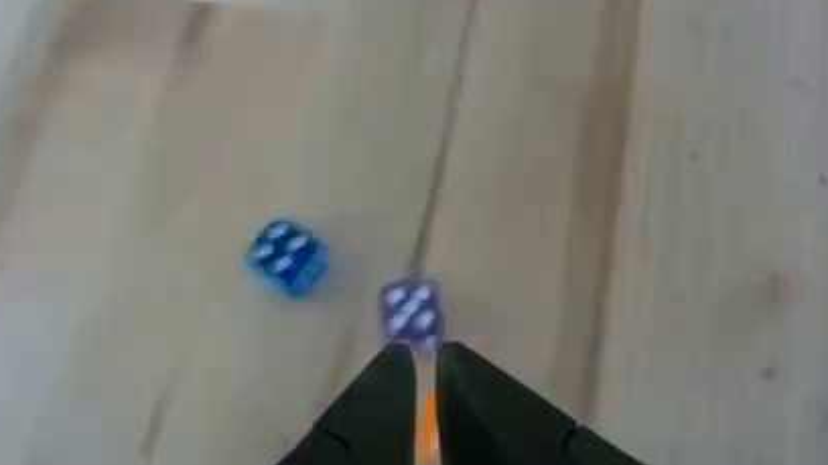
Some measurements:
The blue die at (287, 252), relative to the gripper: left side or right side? left
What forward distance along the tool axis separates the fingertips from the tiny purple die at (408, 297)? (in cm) 3.8
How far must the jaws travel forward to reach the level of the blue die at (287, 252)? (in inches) 1.9
